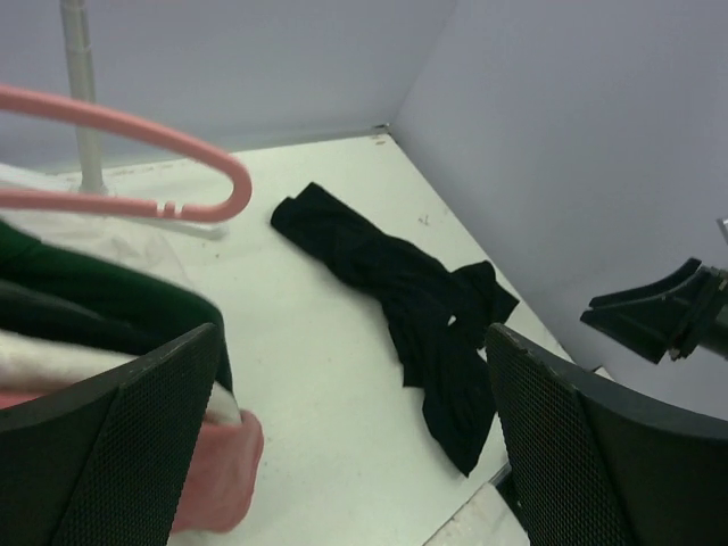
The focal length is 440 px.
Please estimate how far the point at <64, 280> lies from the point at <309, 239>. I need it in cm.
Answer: around 51.3 centimetres
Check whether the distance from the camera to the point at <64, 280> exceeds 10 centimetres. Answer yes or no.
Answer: yes
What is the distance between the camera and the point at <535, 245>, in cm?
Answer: around 92.0 centimetres
